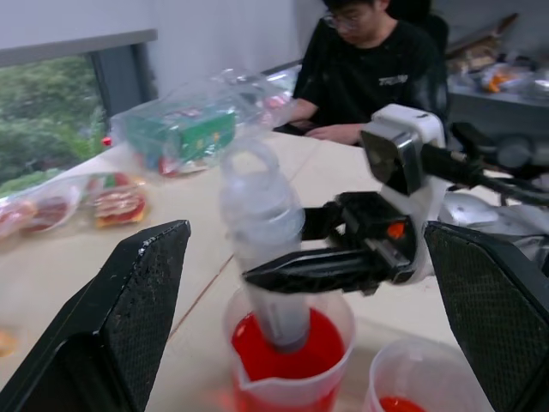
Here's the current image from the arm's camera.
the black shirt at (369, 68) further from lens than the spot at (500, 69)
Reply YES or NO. NO
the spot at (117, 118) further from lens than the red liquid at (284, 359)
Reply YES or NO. YES
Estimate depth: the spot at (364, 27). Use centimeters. Roughly 93.0 cm from the viewpoint.
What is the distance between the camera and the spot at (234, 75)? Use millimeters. It's roughly 736 mm from the lens.
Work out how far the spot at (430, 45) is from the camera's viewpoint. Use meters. It's roughly 0.986 m from the lens.
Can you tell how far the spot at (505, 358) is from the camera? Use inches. The depth is 2.6 in.
